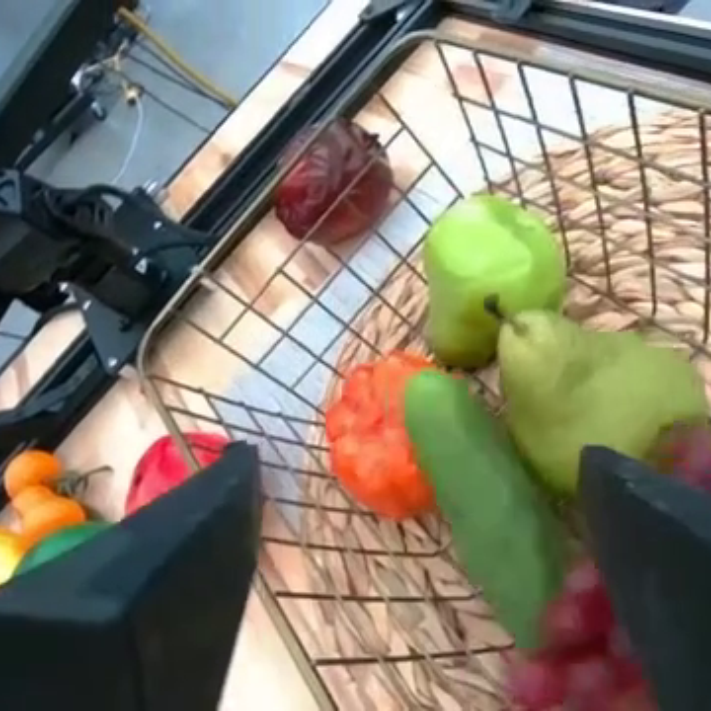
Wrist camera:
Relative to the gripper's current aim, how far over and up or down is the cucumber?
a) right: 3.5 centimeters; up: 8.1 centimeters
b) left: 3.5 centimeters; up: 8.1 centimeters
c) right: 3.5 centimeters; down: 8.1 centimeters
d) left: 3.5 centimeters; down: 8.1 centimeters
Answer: c) right: 3.5 centimeters; down: 8.1 centimeters
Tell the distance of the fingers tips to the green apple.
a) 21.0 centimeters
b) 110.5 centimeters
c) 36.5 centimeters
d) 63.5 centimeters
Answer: a) 21.0 centimeters
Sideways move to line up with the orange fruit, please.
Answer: left: 0.8 centimeters
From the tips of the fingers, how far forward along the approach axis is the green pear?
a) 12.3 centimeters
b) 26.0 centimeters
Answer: a) 12.3 centimeters
